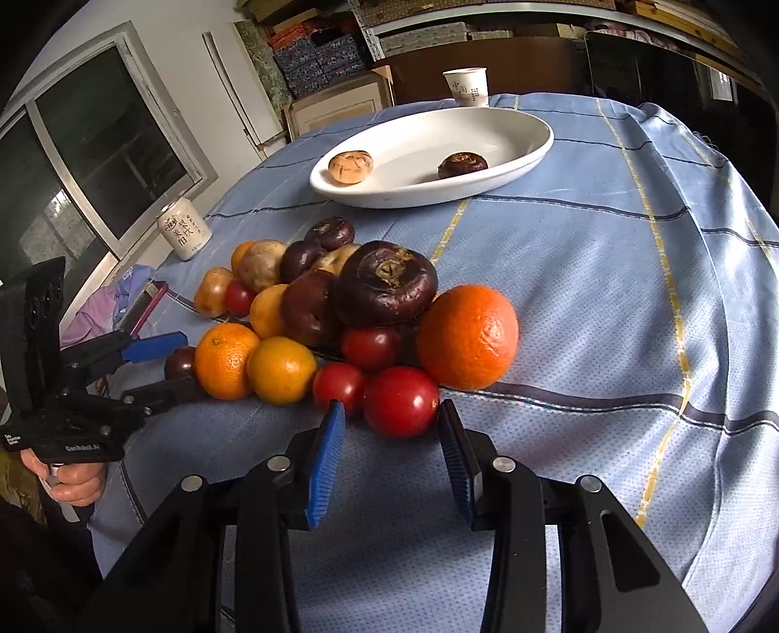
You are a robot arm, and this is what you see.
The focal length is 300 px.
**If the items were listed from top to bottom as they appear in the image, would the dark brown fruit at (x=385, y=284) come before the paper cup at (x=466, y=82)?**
No.

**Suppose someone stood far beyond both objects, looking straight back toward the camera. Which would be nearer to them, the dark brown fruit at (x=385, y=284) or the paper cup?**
The paper cup.

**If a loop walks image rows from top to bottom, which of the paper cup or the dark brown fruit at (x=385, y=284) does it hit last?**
The dark brown fruit.

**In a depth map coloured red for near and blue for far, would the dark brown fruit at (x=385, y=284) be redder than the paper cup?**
Yes.

